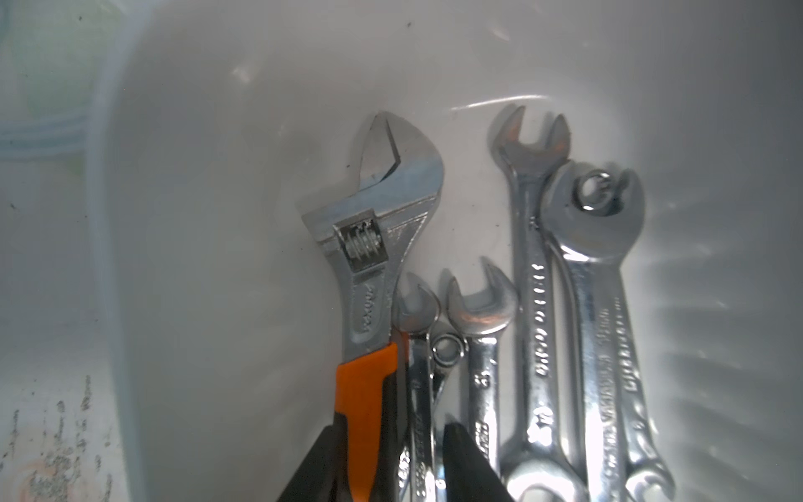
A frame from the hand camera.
How far past the fingertips, in the pointing direction, is the orange-handled adjustable wrench at <377, 243>? (in centimeters) Reply in plain English. In the pointing direction, the distance still to close between the jaws and the orange-handled adjustable wrench at <377, 243> is 4.1 centimeters.
If the end effector should aim straight at the orange-handled adjustable wrench at <377, 243>, what in-plane move is needed? (in centimeters) Reply in plain English. To line the gripper up with the orange-handled adjustable wrench at <377, 243>, it should move 0.6 centimeters left and 4.5 centimeters up.
